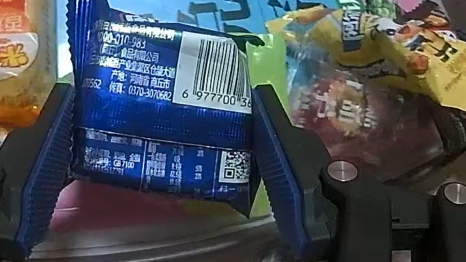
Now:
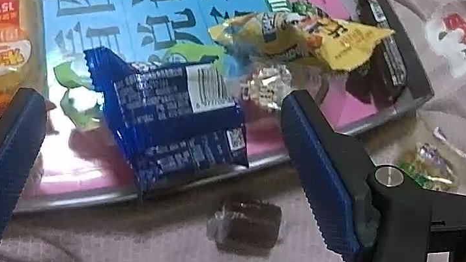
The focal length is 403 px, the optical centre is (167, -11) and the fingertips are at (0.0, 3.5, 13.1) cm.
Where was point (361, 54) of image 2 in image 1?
out of view
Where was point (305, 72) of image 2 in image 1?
[386, 93]
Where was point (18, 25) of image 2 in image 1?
[23, 11]
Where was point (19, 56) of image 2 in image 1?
[22, 55]
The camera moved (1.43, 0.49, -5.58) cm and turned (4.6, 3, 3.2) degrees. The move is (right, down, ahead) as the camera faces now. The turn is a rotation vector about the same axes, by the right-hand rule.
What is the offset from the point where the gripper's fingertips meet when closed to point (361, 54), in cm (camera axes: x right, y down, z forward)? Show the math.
In image 1: out of view, so can't triangulate
Depth ≈ 16.4 cm
Right of the camera ≈ 8.7 cm
Down from the camera ≈ 2.9 cm
Offset = (right, down, depth) - fingertips = (8.7, 2.9, 16.4) - (0.0, 3.5, 13.1) = (8.7, -0.6, 3.3) cm
Is that point where the fingertips would close? no
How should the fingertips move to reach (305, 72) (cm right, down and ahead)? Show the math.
In image 1: (386, 93)
Lens distortion: too large to triangulate
Depth ≈ 20.6 cm
Right of the camera ≈ 7.5 cm
Down from the camera ≈ 4.5 cm
Offset = (right, down, depth) - fingertips = (7.5, 4.5, 20.6) - (0.0, 3.5, 13.1) = (7.5, 1.0, 7.5) cm
Is that point where the fingertips would close? no
